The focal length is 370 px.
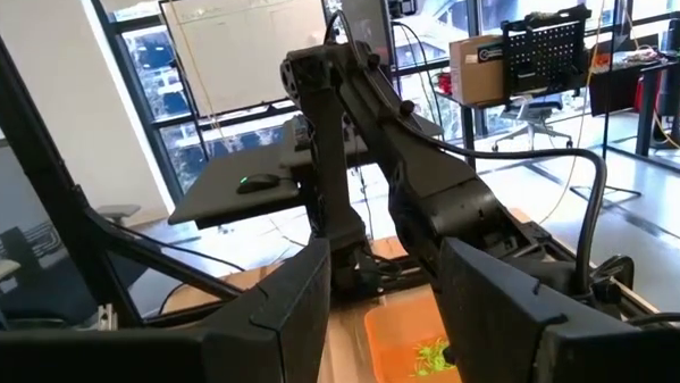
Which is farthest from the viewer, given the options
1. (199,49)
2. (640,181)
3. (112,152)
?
(112,152)

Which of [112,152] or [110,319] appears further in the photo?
[112,152]

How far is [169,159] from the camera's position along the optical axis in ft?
11.638

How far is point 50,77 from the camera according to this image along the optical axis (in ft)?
9.648

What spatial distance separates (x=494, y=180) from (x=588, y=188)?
64.9 cm

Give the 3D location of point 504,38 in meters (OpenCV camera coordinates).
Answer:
(0.891, -0.829, 1.936)

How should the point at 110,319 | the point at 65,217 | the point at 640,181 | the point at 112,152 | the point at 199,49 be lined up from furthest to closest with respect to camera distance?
the point at 112,152
the point at 199,49
the point at 640,181
the point at 110,319
the point at 65,217

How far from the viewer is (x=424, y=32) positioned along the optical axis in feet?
11.062

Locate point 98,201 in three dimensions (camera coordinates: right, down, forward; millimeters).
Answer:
(-2099, 88, 3268)

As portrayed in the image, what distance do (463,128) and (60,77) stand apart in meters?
3.120

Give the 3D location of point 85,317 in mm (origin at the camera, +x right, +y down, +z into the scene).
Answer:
(-948, 470, 1407)

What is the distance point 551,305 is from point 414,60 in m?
3.567

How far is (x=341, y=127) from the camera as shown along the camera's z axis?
46.5 centimetres

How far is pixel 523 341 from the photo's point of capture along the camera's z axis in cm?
6.2

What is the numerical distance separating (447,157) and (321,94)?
0.182 metres

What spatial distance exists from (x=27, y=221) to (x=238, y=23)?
1950 millimetres

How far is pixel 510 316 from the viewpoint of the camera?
6.6 centimetres

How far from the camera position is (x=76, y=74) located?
299.1cm

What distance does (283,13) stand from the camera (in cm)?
288.7

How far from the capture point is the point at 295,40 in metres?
2.967

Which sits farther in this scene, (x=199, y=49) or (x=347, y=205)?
(x=199, y=49)

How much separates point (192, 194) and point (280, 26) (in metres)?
2.216
